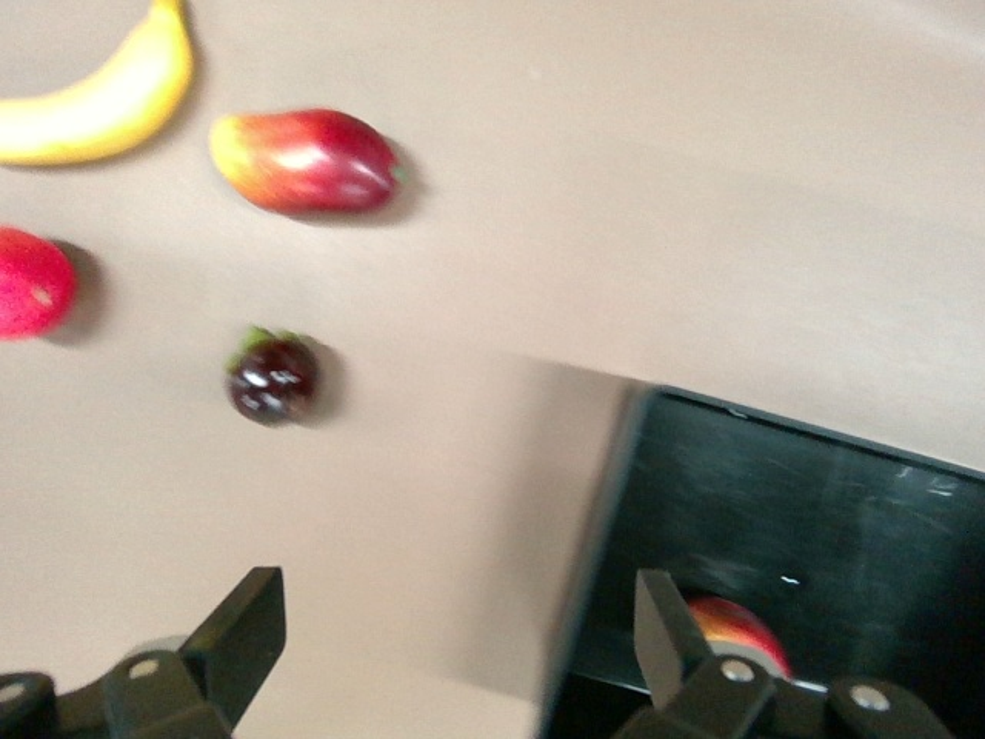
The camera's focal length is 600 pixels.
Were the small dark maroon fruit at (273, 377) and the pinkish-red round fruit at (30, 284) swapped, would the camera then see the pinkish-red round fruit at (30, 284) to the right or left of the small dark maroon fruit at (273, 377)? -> right
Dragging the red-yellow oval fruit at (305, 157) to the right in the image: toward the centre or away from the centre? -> toward the centre
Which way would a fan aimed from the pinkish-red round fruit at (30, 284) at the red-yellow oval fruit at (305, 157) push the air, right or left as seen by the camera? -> right
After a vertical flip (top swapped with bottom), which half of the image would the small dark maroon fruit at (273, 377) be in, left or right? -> left
